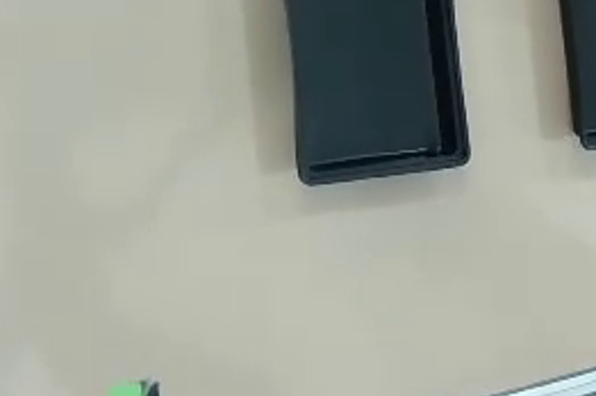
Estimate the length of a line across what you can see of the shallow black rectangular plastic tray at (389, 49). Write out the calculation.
Real size ~ 12.9 cm
Opposite edges: (292, 58), (455, 44)
Size in the image = sqrt((455 - 292)**2 + (58 - 44)**2) = 164 px
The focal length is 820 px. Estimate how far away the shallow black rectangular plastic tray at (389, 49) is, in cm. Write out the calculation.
Distance = focal length * real size / size in the image = 820 * 12.9 / 164 = 64.5 cm
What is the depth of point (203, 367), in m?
0.59
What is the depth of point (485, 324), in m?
0.68
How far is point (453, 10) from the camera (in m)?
0.64
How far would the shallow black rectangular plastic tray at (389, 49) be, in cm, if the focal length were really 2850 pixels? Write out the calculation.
Distance = focal length * real size / size in the image = 2850 * 12.9 / 164 = 224.2 cm
